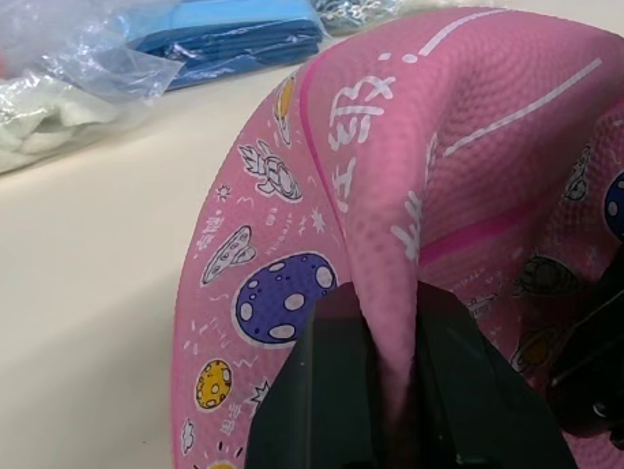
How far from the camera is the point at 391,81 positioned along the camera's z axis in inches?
3.26

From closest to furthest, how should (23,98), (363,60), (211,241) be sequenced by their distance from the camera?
(363,60) → (211,241) → (23,98)

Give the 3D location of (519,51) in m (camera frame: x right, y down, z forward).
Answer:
(0.040, -0.035, 0.102)

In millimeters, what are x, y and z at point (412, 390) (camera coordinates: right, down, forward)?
(13, 20, 68)

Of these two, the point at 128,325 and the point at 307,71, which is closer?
the point at 307,71

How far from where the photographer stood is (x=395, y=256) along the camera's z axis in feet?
0.228

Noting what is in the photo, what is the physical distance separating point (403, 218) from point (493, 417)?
2.7 cm

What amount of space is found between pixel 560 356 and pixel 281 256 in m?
0.072

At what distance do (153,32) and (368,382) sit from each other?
45.3 cm

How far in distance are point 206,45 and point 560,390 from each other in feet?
1.390

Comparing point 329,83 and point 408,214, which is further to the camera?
point 329,83

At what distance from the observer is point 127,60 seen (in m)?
0.412

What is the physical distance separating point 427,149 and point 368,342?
1.16 inches

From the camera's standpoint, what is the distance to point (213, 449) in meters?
0.115

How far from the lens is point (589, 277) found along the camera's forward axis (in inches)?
5.20

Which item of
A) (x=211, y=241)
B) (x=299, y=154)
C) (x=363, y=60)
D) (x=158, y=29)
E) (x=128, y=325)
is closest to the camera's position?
(x=363, y=60)

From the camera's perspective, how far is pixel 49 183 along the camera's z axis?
0.367 meters

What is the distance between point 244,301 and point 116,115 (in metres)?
0.316

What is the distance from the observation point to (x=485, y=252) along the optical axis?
11.7cm

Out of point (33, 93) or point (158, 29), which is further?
point (158, 29)

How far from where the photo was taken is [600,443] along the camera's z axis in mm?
131

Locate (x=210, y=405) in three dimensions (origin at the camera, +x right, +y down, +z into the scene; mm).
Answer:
(-23, 38, 120)

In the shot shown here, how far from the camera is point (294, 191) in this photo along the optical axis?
123 mm
